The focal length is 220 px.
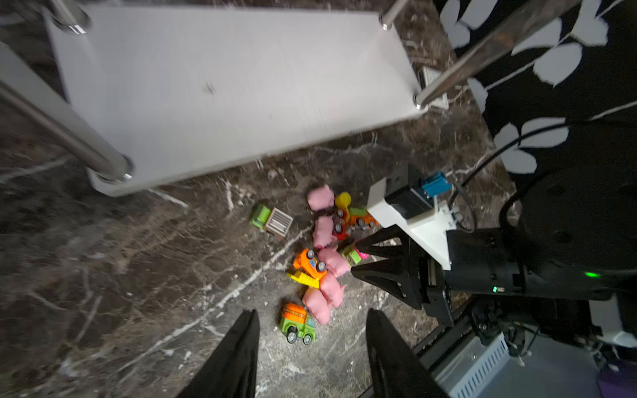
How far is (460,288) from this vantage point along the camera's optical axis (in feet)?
0.695

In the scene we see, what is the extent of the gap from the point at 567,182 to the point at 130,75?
384mm

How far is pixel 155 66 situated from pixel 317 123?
200mm

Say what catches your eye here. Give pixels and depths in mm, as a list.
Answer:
- green-and-orange truck (298, 324): 293 mm

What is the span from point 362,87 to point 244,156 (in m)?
0.225

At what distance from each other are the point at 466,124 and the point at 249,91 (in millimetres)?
556

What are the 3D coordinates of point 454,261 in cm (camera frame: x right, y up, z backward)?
(13.1, -5.9, -20.7)

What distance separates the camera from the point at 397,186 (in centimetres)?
18.5

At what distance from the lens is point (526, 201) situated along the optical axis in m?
0.144

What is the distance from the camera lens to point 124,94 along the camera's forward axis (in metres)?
0.236

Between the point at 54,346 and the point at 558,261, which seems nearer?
the point at 558,261

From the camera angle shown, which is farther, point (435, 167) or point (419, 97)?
point (435, 167)

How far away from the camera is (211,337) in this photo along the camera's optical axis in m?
0.273

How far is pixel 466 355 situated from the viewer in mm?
411

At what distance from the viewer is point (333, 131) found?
32.8 centimetres

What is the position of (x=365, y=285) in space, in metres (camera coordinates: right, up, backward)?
(0.087, -0.141, -0.367)

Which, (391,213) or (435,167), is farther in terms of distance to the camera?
(435,167)

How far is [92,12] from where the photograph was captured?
0.790 feet
